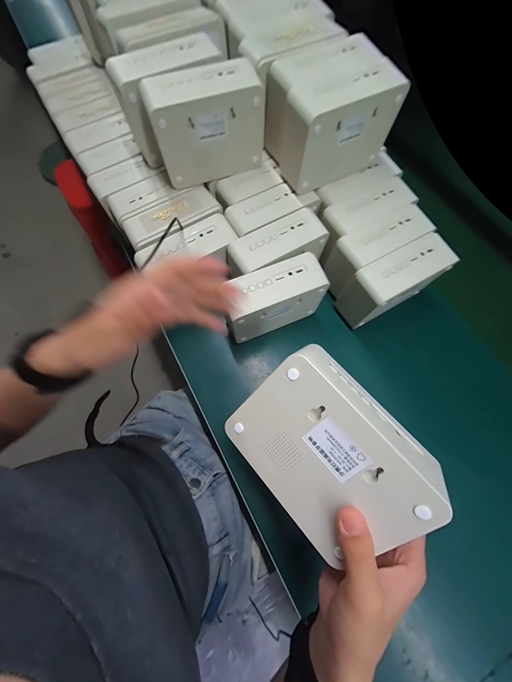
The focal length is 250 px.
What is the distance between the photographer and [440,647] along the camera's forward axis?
0.28 m

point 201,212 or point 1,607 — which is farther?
point 201,212

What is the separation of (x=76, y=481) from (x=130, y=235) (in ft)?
0.97

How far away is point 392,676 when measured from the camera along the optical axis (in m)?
0.28

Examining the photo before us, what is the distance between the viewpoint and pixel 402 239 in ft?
1.12

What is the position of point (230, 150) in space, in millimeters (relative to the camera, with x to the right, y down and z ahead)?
(-35, -259, 339)

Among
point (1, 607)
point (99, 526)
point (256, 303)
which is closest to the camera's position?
point (1, 607)

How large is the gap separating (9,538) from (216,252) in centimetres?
31.9

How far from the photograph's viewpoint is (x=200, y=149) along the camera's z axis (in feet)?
1.07

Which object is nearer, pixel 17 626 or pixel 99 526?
pixel 17 626

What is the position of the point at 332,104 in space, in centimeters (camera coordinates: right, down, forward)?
(8.3, -25.8, 27.2)

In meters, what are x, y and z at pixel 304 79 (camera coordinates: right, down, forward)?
(0.055, -0.298, 0.284)

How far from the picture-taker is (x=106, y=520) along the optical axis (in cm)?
19.5

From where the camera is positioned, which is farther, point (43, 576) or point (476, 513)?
point (476, 513)

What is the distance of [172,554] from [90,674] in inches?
5.23

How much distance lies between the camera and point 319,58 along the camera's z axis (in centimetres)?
29.3

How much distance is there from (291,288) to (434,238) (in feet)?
0.70

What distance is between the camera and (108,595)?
0.17 metres

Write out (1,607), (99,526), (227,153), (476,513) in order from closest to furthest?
(1,607) → (99,526) → (227,153) → (476,513)

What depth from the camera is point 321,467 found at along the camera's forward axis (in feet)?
0.60

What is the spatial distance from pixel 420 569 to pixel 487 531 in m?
0.36

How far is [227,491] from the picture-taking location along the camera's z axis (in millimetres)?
392

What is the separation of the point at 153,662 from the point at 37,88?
759 millimetres
